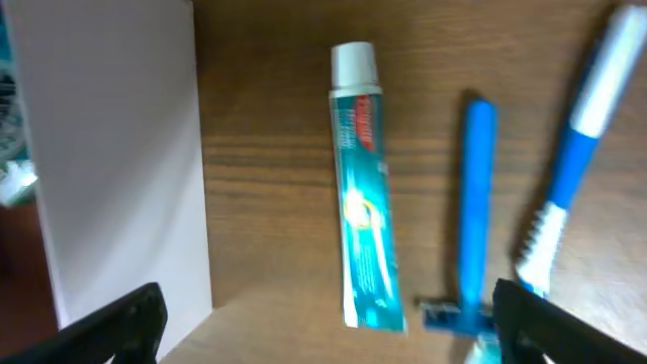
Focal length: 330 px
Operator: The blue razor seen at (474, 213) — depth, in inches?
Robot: The camera sees the blue razor seen at (474, 213) at a depth of 5.9 inches.
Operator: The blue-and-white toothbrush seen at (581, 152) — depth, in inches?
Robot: The camera sees the blue-and-white toothbrush seen at (581, 152) at a depth of 5.4 inches.
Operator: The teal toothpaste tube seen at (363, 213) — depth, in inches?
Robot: The camera sees the teal toothpaste tube seen at (363, 213) at a depth of 6.3 inches.
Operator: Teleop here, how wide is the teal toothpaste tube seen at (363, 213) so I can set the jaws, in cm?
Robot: For the teal toothpaste tube seen at (363, 213), the width is 2.4 centimeters.
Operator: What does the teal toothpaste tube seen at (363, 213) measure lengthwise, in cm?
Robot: At full length, the teal toothpaste tube seen at (363, 213) measures close to 14.7 centimeters.
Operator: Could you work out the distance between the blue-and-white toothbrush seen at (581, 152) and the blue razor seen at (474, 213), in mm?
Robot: Straight-line distance, the blue-and-white toothbrush seen at (581, 152) to the blue razor seen at (474, 213): 49 millimeters.
